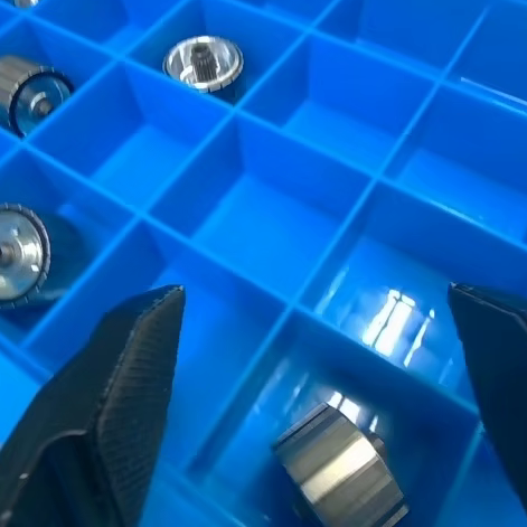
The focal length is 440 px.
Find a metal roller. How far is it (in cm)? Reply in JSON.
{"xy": [20, 255], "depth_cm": 14.5}
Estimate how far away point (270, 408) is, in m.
0.14
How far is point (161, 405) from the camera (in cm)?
8.3
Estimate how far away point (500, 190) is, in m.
0.17
